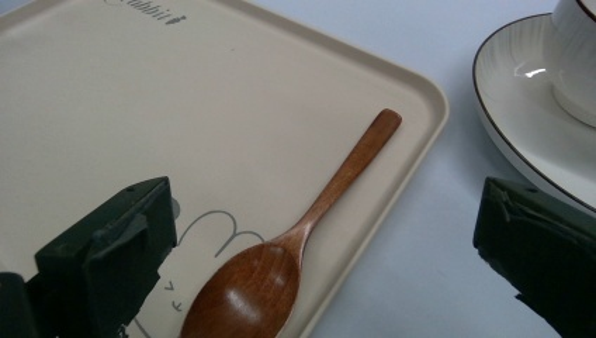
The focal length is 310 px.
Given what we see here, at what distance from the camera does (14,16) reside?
0.292 metres

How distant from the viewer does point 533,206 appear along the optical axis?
7.0cm

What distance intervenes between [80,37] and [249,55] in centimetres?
16.4

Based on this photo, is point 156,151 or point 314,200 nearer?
point 314,200

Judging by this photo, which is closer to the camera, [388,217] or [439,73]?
[388,217]

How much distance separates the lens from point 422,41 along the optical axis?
264 mm

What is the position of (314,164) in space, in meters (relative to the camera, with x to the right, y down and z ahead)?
(0.011, -0.003, 0.197)

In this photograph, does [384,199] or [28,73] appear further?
[28,73]

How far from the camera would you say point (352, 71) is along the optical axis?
241mm

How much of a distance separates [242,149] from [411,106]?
0.406 ft

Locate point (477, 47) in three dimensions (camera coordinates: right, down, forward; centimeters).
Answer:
(15.3, -10.3, 25.8)

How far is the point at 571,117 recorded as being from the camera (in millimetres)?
203

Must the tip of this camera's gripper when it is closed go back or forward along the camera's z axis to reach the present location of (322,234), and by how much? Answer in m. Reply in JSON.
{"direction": "forward", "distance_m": 0.060}

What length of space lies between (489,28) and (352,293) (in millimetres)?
262

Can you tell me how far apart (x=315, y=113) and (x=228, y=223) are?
0.323 feet

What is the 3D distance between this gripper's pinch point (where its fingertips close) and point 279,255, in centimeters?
5.8

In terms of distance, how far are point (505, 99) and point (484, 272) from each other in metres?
0.124

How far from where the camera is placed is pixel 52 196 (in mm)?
192

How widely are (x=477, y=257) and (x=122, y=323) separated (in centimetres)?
16.9

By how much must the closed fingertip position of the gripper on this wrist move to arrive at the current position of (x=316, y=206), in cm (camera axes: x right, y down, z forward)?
(0.2, 1.5, 6.0)

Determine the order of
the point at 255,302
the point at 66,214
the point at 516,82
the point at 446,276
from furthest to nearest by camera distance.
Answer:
the point at 516,82
the point at 66,214
the point at 446,276
the point at 255,302

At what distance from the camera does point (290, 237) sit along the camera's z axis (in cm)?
16.2

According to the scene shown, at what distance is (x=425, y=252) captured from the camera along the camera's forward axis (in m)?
0.168

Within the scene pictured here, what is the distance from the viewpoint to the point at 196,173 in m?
0.197

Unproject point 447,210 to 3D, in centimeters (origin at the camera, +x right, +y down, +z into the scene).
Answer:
(8.9, 2.5, 18.0)

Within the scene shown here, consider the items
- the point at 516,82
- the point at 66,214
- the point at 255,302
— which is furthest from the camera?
the point at 516,82

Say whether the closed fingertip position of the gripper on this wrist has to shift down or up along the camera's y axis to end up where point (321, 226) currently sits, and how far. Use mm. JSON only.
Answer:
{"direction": "down", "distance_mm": 26}
